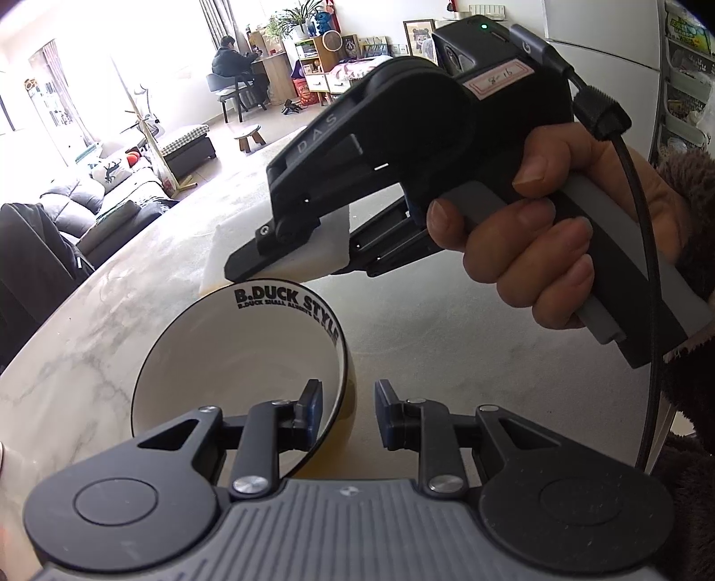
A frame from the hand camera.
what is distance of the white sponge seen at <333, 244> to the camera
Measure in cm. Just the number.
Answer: 16.0
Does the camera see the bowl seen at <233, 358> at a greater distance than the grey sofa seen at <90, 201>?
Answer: Nope.
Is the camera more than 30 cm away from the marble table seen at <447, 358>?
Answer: Nope.
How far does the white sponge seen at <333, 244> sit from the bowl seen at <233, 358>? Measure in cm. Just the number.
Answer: 8.9
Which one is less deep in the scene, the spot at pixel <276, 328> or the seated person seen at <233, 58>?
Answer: spot at pixel <276, 328>
